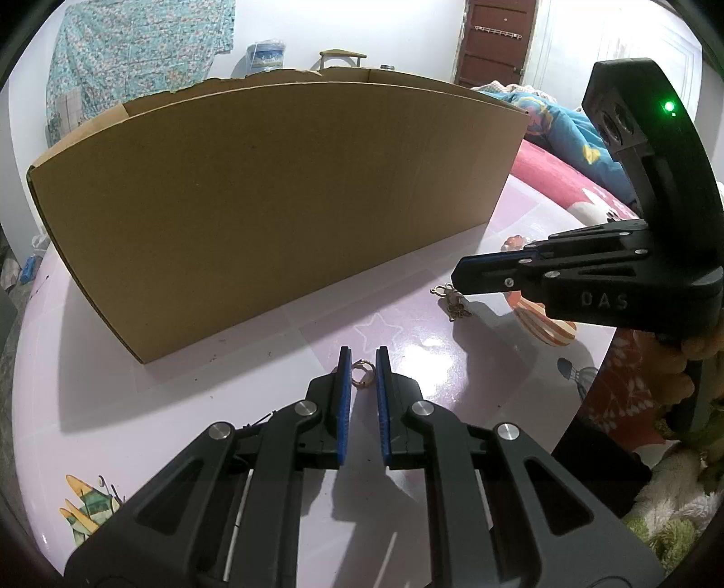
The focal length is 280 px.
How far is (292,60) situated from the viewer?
1.44 metres

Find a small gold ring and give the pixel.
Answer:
[362,373]

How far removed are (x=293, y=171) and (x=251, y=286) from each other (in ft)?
0.19

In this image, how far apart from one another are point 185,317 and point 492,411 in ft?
0.51

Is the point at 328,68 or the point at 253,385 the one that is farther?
the point at 328,68

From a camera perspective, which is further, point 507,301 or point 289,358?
point 507,301

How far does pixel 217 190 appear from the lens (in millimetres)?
83

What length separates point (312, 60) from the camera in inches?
59.82

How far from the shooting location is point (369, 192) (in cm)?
12.9

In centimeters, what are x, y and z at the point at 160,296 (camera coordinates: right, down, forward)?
(-8.5, 0.2, 9.5)

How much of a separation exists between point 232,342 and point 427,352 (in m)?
0.10

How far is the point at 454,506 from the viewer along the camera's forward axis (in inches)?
1.69

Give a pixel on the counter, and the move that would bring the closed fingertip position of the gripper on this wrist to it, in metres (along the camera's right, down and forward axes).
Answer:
(226, 407), offset (-0.061, 0.018, -0.024)

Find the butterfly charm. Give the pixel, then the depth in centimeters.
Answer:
[454,302], 16.5 centimeters

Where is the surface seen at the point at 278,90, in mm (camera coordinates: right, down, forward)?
(-27, -64, 70)

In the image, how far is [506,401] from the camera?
123mm

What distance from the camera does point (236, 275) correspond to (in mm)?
116

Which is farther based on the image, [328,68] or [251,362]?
[328,68]

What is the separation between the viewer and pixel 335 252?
14.6 centimetres

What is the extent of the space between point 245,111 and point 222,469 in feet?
0.34
